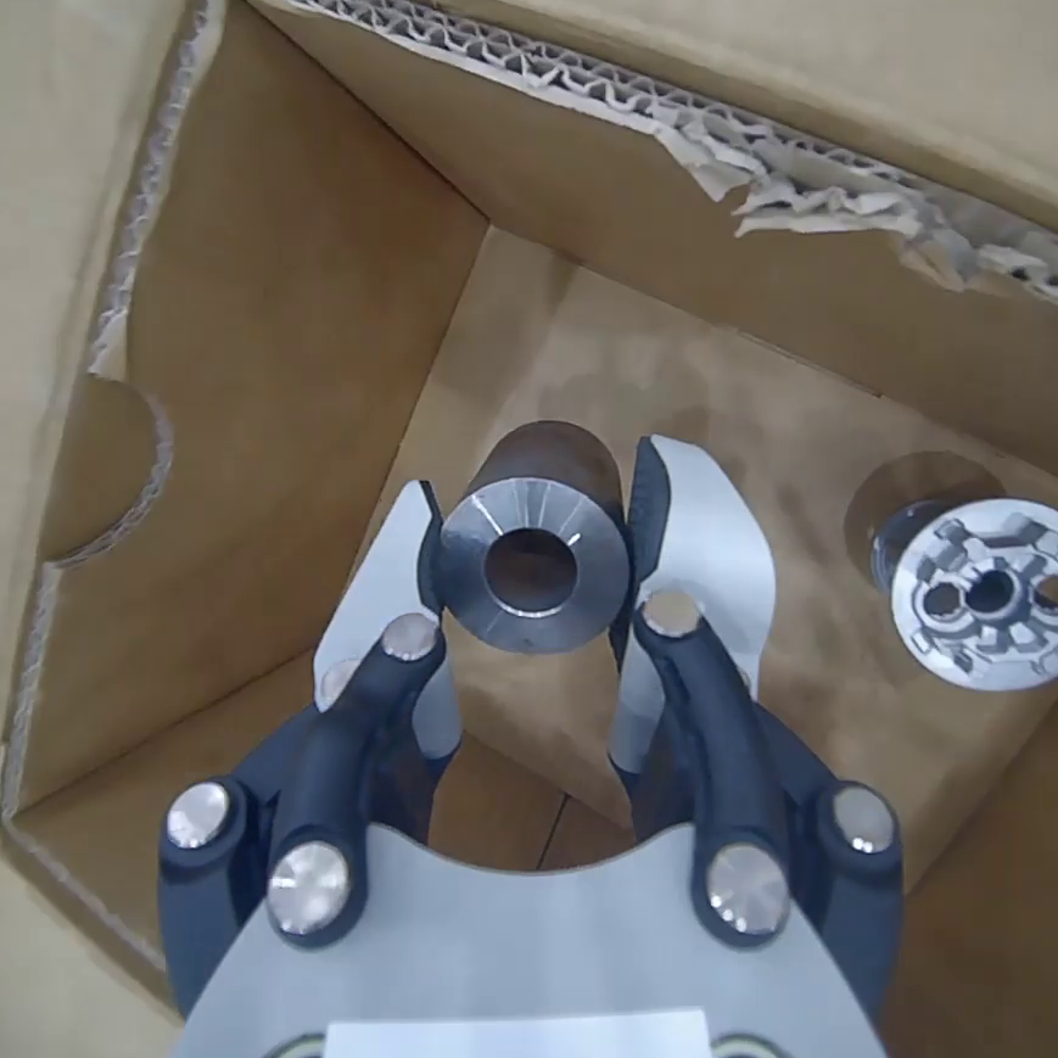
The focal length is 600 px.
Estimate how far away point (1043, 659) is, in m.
0.164
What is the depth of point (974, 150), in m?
0.073
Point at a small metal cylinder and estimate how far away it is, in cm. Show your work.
Pixel: (533, 547)
Edge pixels: (440, 537), (625, 537)
Apparent span = 625 - 440 = 185 px
Real span ≈ 3.4 cm
Distance = focal length * real span / apparent span = 600 * 3.4 / 185 = 11.0 cm
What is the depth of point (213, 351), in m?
0.154
